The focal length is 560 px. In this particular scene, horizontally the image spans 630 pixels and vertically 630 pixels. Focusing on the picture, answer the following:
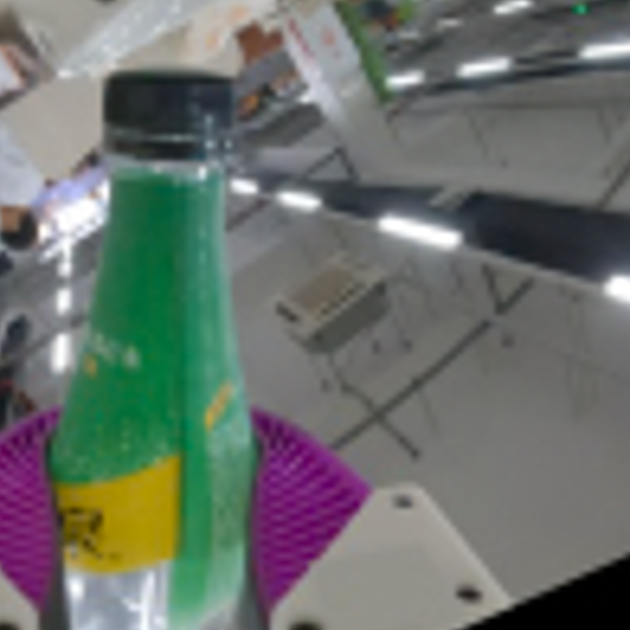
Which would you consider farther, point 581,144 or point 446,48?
point 446,48

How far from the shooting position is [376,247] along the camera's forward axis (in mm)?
5652

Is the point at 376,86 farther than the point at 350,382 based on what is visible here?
Yes

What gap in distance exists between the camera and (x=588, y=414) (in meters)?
3.456

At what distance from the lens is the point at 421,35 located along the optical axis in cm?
728.0

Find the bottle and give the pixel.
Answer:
(163,382)

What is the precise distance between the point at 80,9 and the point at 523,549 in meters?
3.489

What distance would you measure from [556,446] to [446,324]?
4.943 feet

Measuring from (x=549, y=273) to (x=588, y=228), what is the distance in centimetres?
54.7

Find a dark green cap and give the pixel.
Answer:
[176,112]

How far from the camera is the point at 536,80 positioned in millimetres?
5895

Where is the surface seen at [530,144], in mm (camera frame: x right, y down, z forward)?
(2375, -1626, 5469)

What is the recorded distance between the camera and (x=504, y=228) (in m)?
3.981

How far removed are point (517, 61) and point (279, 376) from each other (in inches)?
184.42

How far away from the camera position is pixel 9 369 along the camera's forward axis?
21.114 feet

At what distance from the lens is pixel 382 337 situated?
4.757 meters

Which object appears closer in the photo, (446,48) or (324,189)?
(324,189)

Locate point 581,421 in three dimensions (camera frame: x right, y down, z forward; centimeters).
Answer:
(186.5, 79.8, 345.2)

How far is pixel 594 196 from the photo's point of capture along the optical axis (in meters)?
4.450
